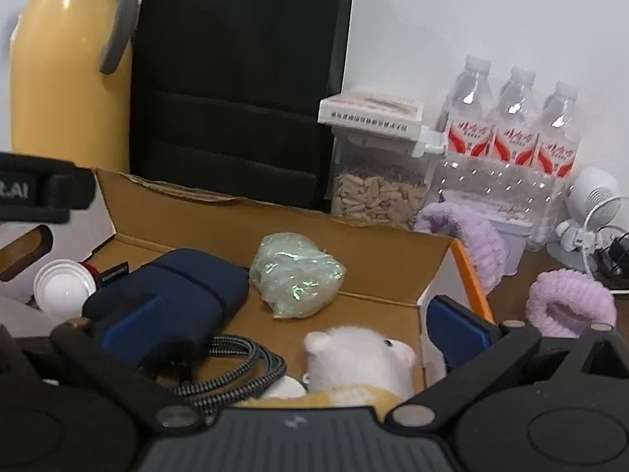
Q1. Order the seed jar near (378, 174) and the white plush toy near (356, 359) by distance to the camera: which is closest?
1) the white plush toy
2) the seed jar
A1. 1) the white plush toy

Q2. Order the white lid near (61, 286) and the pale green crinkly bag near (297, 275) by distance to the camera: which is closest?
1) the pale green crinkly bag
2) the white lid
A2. 2) the white lid

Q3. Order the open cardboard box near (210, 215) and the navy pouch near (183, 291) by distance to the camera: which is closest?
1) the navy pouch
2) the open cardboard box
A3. 1) the navy pouch

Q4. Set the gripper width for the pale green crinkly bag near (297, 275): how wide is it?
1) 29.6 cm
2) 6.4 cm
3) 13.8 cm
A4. 2) 6.4 cm

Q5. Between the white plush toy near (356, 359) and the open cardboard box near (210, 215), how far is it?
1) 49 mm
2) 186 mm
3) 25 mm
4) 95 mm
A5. 2) 186 mm

